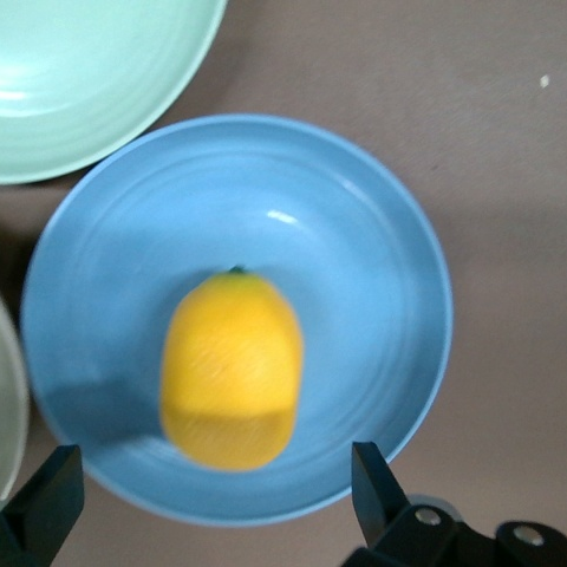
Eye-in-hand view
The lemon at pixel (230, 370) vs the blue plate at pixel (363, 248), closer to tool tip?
the lemon
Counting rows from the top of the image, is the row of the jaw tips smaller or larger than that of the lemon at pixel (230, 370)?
larger
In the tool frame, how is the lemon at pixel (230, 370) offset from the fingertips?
0.5 cm right / 2.5 cm up / 1.6 cm forward
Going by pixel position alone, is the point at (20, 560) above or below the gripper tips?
below
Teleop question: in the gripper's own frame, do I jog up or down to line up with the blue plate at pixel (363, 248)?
up
